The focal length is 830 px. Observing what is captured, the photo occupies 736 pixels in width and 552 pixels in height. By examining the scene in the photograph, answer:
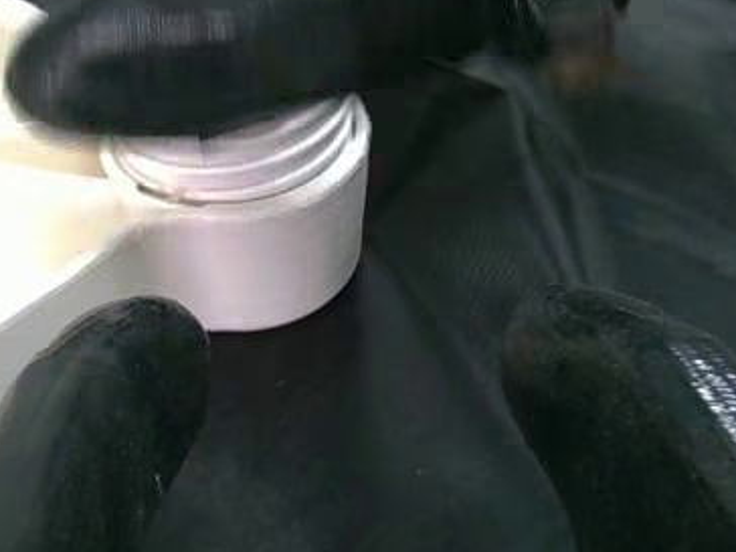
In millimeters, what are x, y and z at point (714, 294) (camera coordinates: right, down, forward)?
(68, 4, 172)

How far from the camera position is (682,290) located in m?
0.172

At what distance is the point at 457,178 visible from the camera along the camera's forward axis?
0.193 m

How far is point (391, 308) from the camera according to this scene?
167mm

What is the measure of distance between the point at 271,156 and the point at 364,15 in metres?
0.027

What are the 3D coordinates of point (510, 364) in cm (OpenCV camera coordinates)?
(1.6, 1.0, 9.7)

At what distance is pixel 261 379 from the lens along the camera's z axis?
15.5 centimetres

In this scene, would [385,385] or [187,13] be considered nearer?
[187,13]

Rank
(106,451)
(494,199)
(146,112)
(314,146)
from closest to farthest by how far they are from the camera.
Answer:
(106,451)
(146,112)
(314,146)
(494,199)

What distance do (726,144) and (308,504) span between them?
0.134 meters

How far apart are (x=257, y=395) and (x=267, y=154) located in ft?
0.166

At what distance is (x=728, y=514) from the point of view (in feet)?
0.203

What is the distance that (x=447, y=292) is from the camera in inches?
6.70

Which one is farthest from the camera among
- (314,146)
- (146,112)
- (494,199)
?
(494,199)

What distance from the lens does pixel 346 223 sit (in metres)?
0.149

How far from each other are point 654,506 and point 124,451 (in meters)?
0.044

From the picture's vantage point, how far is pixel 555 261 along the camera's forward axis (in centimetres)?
17.7

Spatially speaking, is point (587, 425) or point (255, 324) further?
point (255, 324)

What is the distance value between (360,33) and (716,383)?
6.1cm

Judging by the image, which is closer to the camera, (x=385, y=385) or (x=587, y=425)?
(x=587, y=425)

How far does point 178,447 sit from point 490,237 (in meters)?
0.109

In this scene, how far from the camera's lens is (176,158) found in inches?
4.71

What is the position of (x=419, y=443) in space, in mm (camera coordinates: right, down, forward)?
(9, 29, 145)
